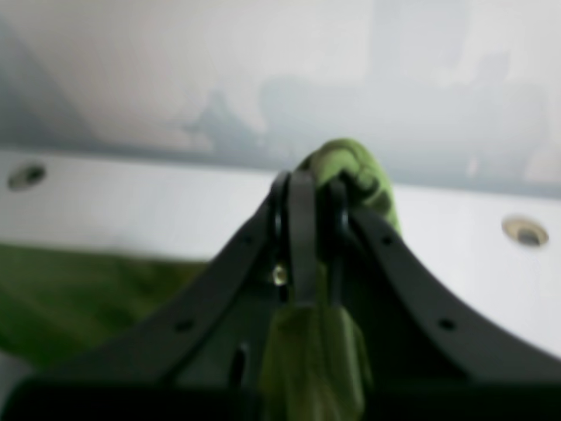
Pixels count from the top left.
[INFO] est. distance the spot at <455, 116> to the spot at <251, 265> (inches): 23
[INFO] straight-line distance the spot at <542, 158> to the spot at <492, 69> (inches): 8
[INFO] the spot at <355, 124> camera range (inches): 23
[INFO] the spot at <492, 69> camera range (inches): 18
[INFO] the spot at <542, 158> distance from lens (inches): 21
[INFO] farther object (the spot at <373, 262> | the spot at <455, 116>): spot at <455, 116>
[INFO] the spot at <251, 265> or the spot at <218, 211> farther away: spot at <218, 211>
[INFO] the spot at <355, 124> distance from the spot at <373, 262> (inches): 22
